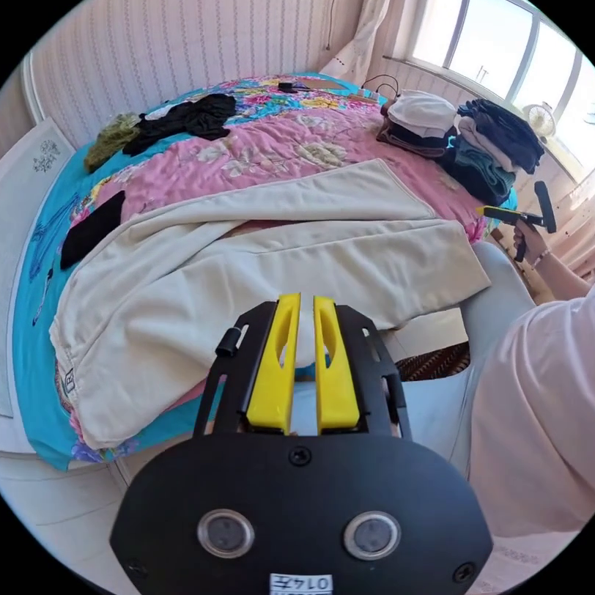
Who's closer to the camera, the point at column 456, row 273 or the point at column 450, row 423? the point at column 450, row 423
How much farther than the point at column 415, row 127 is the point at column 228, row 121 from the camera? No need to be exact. ~0.18 meters
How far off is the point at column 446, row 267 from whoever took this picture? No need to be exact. ~0.45 meters
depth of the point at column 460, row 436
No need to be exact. ~0.20 meters
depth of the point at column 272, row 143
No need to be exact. ~0.60 meters
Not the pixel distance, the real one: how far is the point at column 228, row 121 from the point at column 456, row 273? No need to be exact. ~1.07 meters
